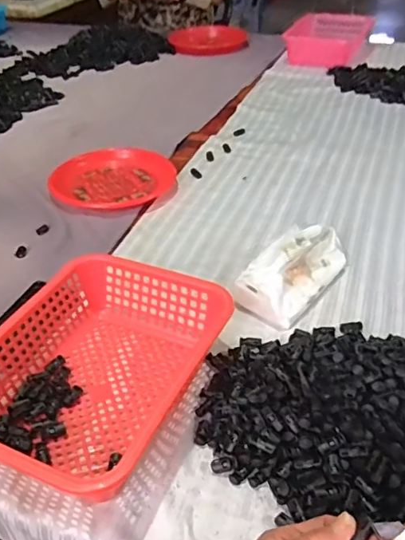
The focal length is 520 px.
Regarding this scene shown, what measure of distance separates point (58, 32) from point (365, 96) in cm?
97.8

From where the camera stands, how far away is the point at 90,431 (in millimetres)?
533

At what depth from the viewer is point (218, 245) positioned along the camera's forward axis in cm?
82.0

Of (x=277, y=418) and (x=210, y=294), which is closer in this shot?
(x=277, y=418)

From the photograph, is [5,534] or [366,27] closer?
[5,534]

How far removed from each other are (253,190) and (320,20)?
0.913 meters

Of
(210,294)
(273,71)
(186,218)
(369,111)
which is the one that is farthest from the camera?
(273,71)

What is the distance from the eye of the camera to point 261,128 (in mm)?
1179

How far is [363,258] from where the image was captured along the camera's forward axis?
0.792 m

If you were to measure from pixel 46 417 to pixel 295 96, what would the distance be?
1.043 meters

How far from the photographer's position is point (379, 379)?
21.16 inches

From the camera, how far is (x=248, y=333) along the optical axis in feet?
2.154

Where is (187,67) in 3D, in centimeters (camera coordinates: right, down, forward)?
(-4.5, -53.3, 148.1)

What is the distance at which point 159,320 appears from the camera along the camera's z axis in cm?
65.0

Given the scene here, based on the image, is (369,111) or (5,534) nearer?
(5,534)

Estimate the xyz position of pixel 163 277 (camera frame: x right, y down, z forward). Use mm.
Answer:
(-47, 10, 628)

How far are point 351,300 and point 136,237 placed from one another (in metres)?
0.333

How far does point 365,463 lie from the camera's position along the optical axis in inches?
18.78

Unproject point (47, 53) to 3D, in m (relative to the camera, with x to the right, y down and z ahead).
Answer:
(-0.449, -0.614, 1.564)

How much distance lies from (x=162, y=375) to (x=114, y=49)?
125.7cm

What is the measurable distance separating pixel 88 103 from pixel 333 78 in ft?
1.992

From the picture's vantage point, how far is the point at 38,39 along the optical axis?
167.2cm

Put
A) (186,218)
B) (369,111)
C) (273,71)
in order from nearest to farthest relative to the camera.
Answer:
1. (186,218)
2. (369,111)
3. (273,71)
